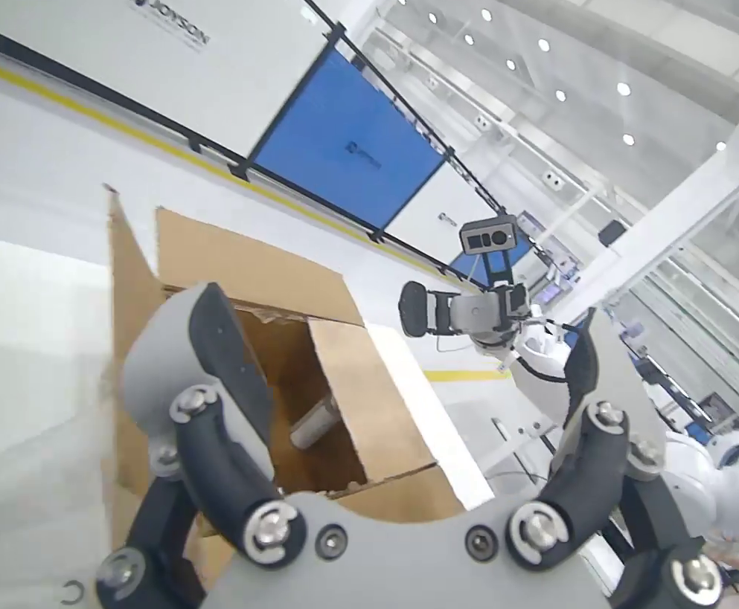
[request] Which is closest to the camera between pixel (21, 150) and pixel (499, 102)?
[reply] pixel (21, 150)
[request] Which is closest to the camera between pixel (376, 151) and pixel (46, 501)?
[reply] pixel (46, 501)
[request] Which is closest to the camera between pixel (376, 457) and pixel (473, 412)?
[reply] pixel (376, 457)
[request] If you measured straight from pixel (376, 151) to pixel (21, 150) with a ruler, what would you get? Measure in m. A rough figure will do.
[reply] Roughly 2.2 meters.
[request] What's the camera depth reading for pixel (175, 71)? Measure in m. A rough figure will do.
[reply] Depth: 2.0 meters.
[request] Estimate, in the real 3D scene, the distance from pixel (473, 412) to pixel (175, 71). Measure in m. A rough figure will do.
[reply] Looks like 2.8 meters.
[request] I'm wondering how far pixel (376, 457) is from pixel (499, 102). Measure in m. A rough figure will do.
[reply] That's roughly 7.2 meters.
